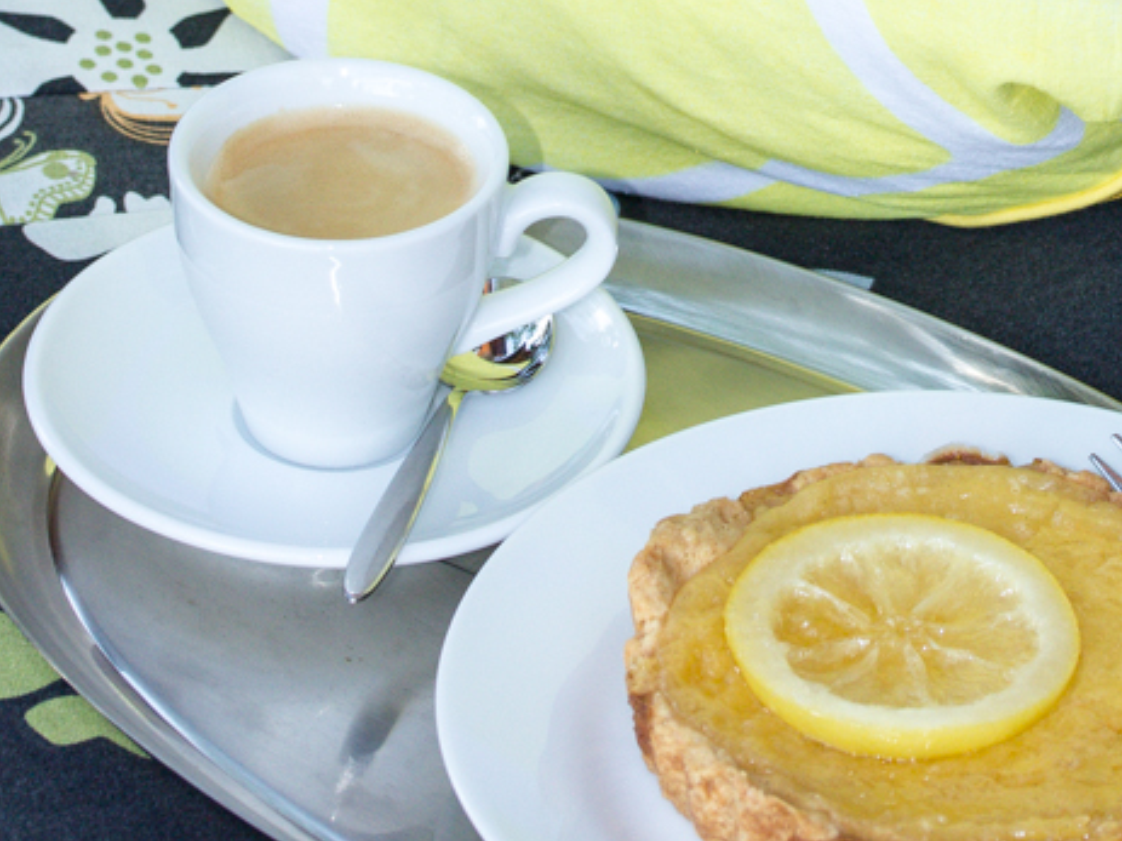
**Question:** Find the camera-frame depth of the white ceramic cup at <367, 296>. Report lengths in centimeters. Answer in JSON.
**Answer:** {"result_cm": 47}

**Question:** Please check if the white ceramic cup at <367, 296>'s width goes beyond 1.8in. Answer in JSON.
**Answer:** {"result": true}

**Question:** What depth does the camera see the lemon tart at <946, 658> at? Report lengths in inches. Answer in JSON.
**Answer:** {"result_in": 17}

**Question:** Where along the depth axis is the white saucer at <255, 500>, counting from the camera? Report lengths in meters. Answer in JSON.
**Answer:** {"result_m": 0.49}

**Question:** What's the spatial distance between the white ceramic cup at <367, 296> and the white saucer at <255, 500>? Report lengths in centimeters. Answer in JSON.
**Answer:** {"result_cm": 5}

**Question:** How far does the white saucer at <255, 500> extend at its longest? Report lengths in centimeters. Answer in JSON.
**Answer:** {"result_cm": 13}

